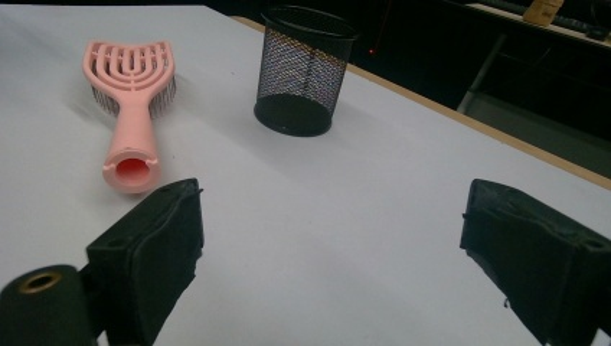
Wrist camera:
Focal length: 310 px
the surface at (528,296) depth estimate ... 70 mm
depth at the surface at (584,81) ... 1324 mm
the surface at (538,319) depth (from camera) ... 68 mm
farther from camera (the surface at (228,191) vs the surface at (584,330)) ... the surface at (228,191)
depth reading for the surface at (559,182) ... 337 mm
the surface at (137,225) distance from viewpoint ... 66 mm
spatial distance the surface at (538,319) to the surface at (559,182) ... 353 mm
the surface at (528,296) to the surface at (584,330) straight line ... 11 mm
